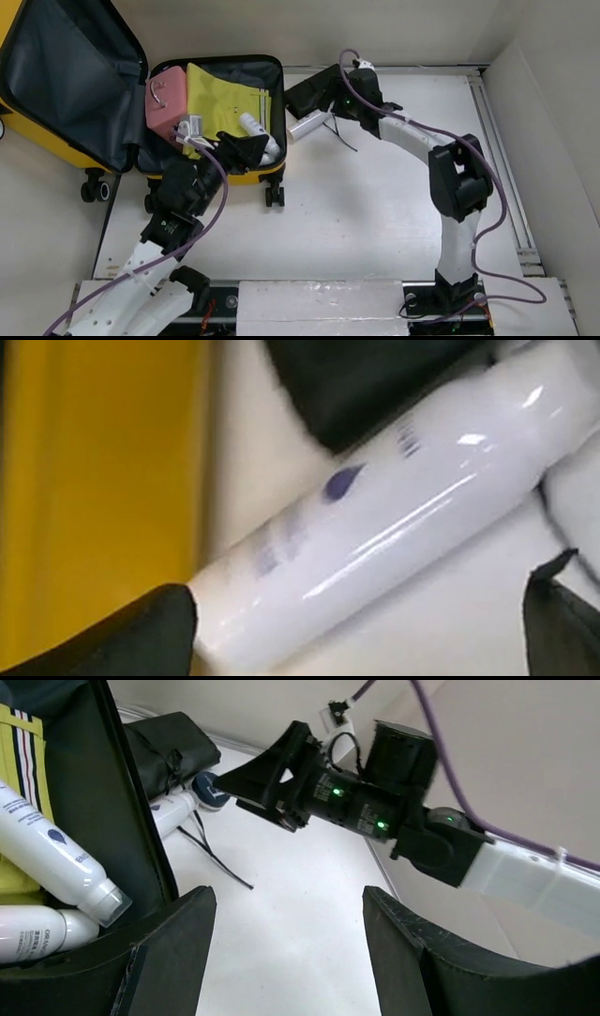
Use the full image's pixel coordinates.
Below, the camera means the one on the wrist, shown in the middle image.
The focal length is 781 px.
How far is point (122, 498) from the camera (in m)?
0.262
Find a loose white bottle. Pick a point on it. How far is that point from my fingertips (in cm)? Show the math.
Where the fingertips would meet: pixel (358, 597), depth ≈ 14.9 cm
Loose white bottle: pixel (402, 502), depth ≈ 23.2 cm
Ahead = object depth − fingertip depth = 23.2 − 14.9 = 8.3 cm
Right of the fingertips ≈ 1.0 cm
Down from the fingertips ≈ -1.8 cm
Total distance = √(ahead² + right² + down²) = √(8.3² + 1.0² + (-1.8)²) = 8.6 cm
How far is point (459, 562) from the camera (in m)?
0.264
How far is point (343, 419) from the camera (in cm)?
26.8
